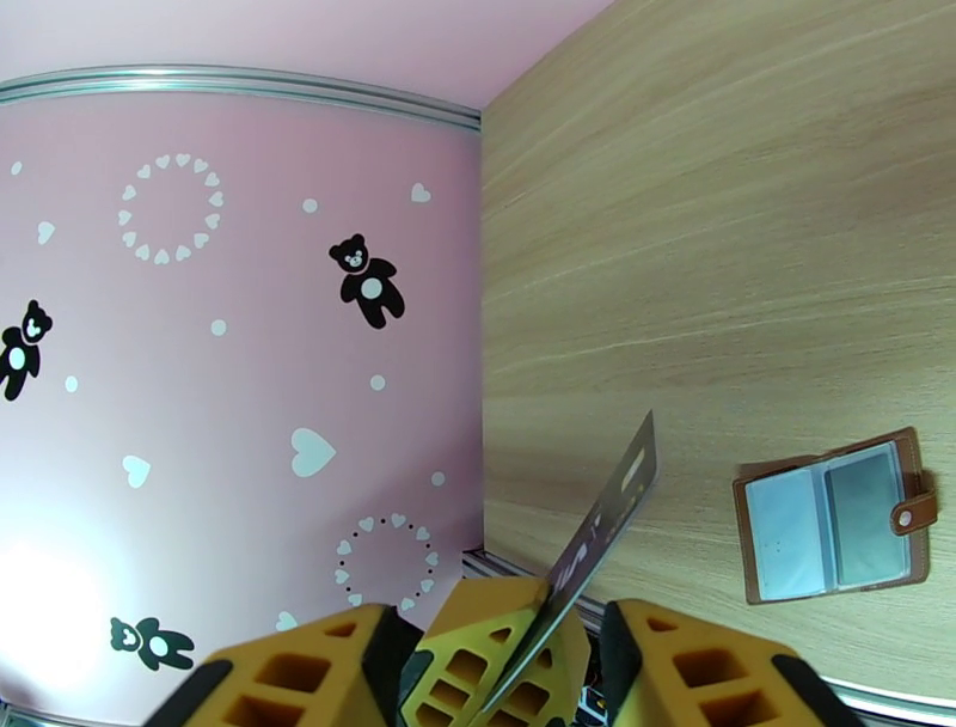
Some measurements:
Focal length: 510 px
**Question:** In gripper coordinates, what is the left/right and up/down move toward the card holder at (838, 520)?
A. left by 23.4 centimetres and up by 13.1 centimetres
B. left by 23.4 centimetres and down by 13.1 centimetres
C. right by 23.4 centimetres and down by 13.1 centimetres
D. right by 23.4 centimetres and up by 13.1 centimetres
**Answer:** C

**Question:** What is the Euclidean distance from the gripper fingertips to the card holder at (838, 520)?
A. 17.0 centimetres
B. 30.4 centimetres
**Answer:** B

